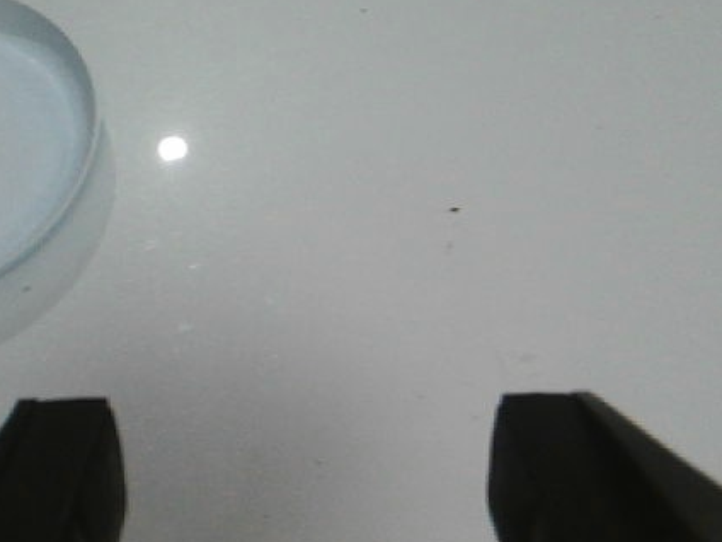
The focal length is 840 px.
Operator: For this image, is the camera closer to pixel [406, 26] or not, when compared with pixel [271, 408]? Write 1 for yes and 0 for no.
Robot: 0
Operator: Of pixel [14, 527] and pixel [692, 290], which lies nearer to the camera?
Robot: pixel [14, 527]
Operator: Who's farther from the camera here, pixel [644, 536] or pixel [2, 29]?
Robot: pixel [2, 29]
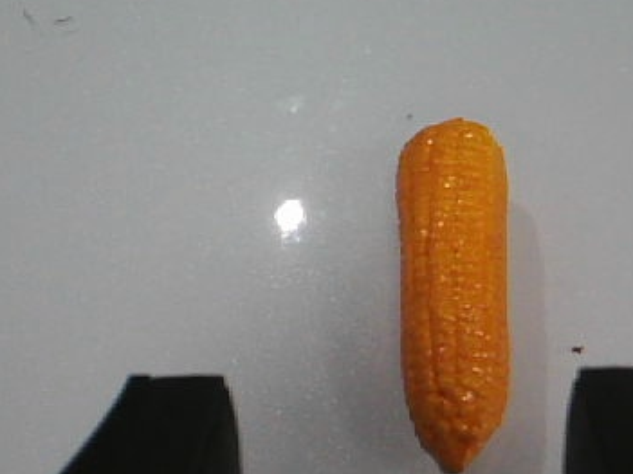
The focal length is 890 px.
Operator: For this image, is the camera closer to pixel [76, 72] or not, when compared with pixel [318, 330]? Write 1 for yes and 0 for no.
Robot: 0
Operator: Of pixel [256, 83] and pixel [457, 397], which lies nearer to the camera?
Robot: pixel [457, 397]
Operator: Who's farther from the camera here, pixel [577, 233] or pixel [253, 56]?
Robot: pixel [253, 56]
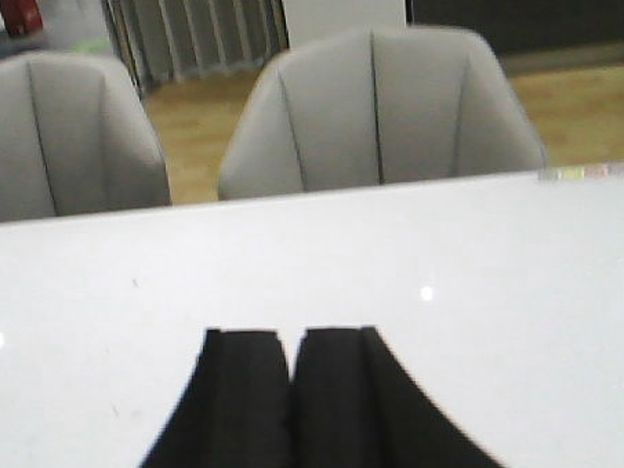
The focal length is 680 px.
Operator: For this image, is the camera closer to pixel [507, 452] or not, when compared with pixel [126, 155]? Write 1 for yes and 0 for no.
Robot: 1
Operator: Of pixel [395, 171] and pixel [127, 413], which lies nearer to the camera?
Robot: pixel [127, 413]
Operator: Who's farther from the camera here, pixel [55, 102] or pixel [336, 253]?
Robot: pixel [55, 102]
